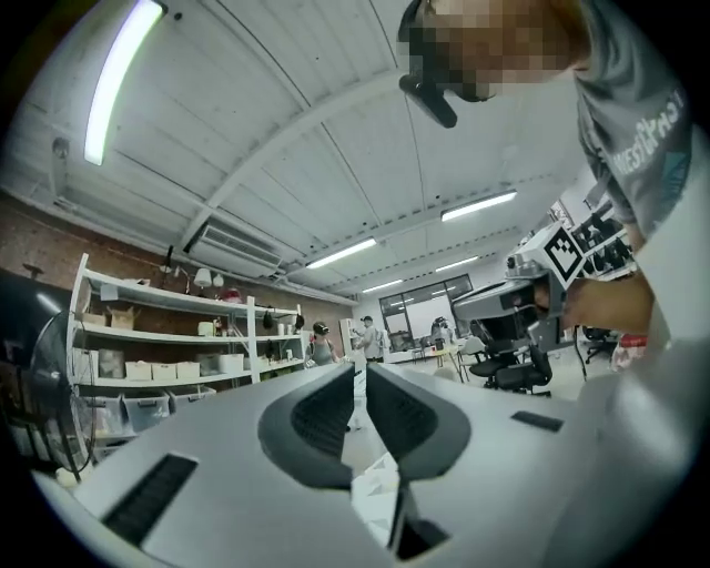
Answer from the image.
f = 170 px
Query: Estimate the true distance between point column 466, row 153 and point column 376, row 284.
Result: approx 3.99 m
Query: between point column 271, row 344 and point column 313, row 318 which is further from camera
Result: Point column 313, row 318, by depth.
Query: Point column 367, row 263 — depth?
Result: It's 3.98 m away.
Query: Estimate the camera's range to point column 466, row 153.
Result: Roughly 1.46 m.
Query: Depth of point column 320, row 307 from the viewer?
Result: Around 4.67 m.
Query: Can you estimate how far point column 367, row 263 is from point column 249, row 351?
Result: roughly 3.01 m
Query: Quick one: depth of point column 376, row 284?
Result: Maybe 5.07 m.
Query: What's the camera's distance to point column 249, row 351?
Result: Somewhere near 1.80 m.
